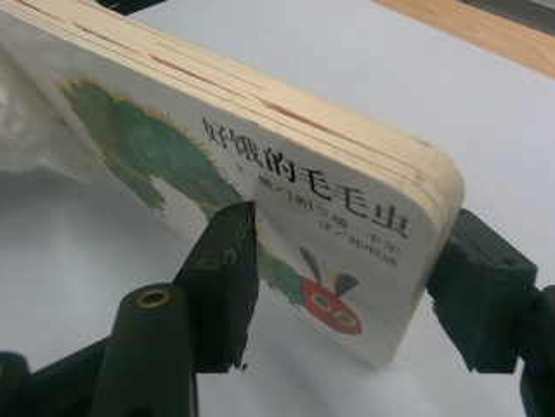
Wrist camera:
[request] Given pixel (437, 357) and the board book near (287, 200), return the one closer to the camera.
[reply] the board book near (287, 200)
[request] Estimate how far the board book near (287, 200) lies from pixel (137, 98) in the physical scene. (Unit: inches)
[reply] ~1.9 in
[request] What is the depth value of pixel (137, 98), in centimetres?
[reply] ~9.8 cm
